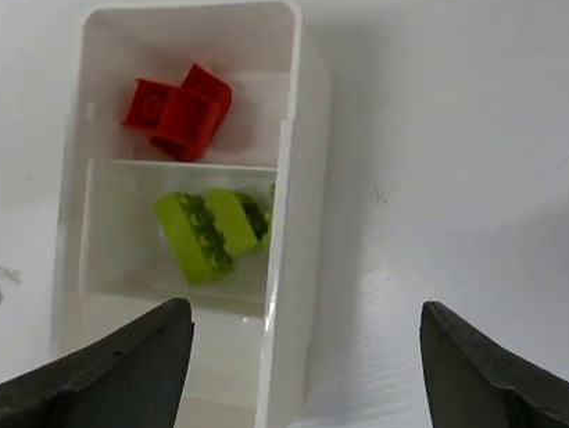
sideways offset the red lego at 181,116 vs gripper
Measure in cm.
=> 8.4 cm to the left.
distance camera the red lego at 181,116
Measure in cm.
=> 33.6 cm.
